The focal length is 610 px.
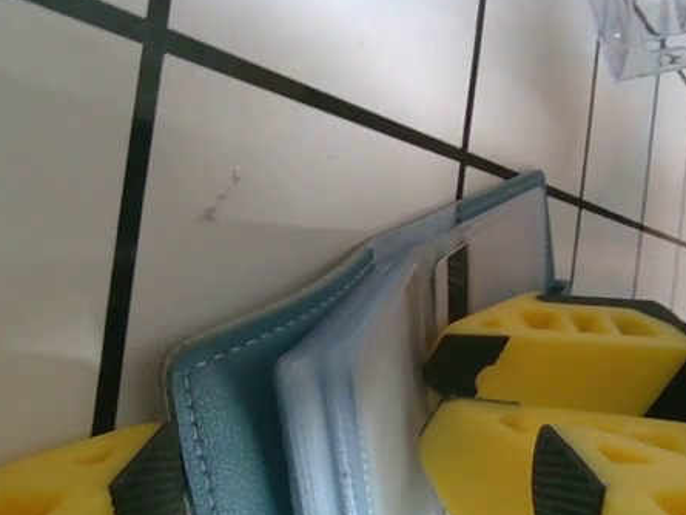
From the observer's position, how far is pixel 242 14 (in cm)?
10.5

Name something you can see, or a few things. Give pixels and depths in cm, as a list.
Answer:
- dark-teal cover [222, 451]: 10.0 cm

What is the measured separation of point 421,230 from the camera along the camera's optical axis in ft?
0.509

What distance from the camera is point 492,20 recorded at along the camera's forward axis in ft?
0.572

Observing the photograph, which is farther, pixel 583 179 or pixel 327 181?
pixel 583 179

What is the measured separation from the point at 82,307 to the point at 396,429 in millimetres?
68

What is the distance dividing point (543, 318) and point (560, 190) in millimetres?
85

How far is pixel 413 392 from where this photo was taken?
0.141 metres

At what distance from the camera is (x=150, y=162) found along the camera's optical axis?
95 millimetres

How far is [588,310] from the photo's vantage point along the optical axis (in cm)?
16.0

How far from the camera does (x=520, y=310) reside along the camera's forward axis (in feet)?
0.527

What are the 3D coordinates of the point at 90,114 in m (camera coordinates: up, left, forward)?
(0.020, 0.036, 0.087)

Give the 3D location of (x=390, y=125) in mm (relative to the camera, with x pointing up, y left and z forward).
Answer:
(31, -11, 142)

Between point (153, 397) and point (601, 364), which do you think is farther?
point (601, 364)

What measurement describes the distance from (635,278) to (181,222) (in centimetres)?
29.1

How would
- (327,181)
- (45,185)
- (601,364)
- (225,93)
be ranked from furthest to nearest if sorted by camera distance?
(601,364) → (327,181) → (225,93) → (45,185)

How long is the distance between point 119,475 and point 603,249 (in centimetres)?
25.2

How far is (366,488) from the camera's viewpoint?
10.6 centimetres
